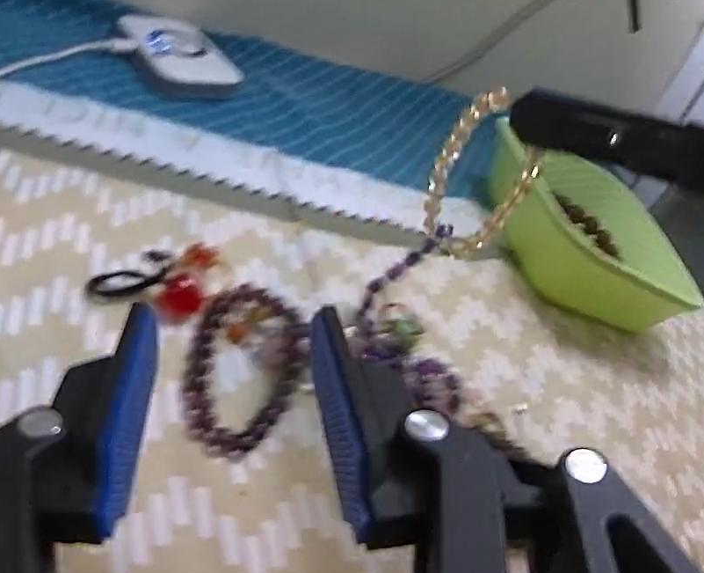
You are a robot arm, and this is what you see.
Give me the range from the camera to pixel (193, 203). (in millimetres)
I'd say 238 mm.
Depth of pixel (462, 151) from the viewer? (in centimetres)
Somewhere near 44.8 cm.
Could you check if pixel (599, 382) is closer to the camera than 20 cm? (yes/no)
No.
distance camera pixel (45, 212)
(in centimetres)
Looks like 18.7 cm.
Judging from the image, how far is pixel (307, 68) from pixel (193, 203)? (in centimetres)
About 21.7 cm, straight-line.
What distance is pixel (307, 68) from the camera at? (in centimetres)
Approximately 40.4 cm.
